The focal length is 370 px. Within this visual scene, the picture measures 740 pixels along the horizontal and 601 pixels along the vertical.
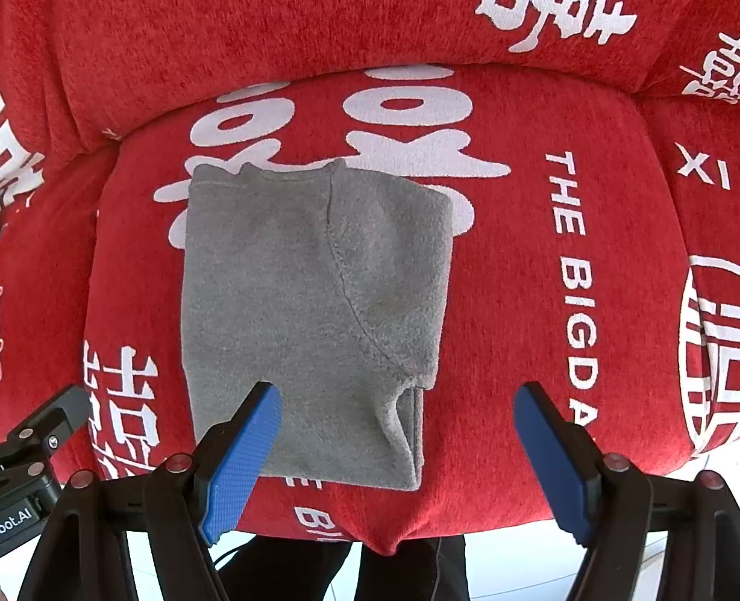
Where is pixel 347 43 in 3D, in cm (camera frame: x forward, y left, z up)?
(32.0, 2.8, 26.6)

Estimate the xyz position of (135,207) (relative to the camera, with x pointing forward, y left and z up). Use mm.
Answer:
(404, 306, 117)

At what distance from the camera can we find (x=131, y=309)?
0.375m

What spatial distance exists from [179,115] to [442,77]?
1.167ft

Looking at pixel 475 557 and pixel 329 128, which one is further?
pixel 475 557

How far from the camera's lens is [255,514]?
34.7 cm

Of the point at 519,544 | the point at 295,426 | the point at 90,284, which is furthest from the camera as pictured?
the point at 519,544

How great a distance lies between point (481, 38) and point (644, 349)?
0.372 metres

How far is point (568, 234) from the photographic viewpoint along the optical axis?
0.334 metres

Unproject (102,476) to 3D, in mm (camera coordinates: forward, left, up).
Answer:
(390, 390, -254)

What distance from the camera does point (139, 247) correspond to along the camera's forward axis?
388 millimetres

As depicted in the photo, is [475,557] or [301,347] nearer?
[301,347]

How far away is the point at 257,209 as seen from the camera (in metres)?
0.326

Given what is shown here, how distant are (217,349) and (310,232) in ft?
0.416

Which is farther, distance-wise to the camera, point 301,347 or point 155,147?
point 155,147

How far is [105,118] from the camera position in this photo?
1.243 feet

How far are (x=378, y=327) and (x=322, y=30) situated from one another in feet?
0.966

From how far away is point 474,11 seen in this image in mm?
271

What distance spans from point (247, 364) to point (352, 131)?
0.263 m

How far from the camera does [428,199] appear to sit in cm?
30.2

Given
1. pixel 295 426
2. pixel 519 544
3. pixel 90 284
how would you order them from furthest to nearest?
pixel 519 544 > pixel 90 284 > pixel 295 426

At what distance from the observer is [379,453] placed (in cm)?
27.7
